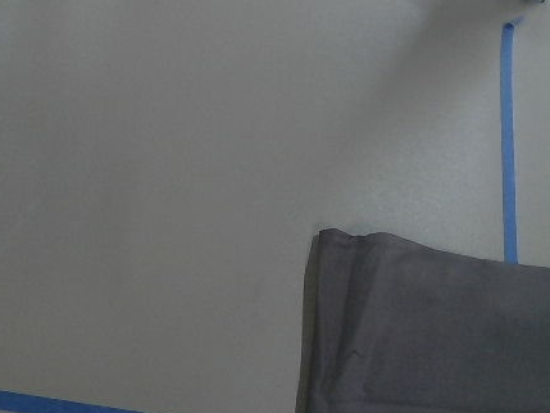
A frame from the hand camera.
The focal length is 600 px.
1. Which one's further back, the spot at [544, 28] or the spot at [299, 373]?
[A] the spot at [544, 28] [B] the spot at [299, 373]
A
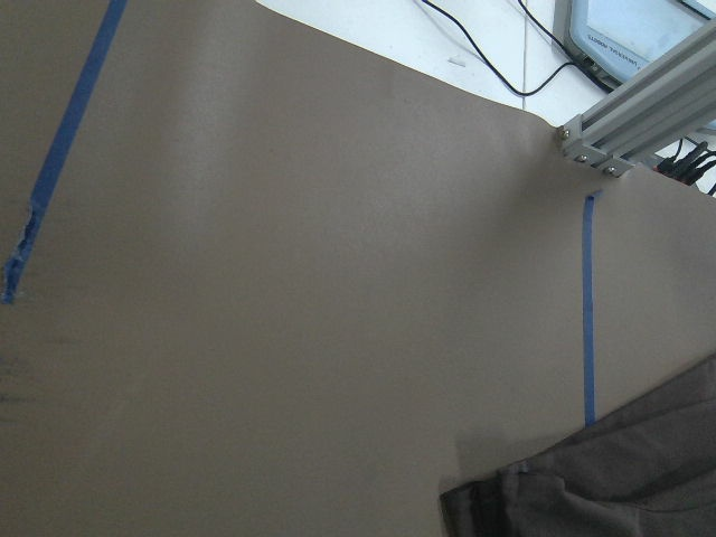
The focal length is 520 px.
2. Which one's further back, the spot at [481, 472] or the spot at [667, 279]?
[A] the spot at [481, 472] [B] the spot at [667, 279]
B
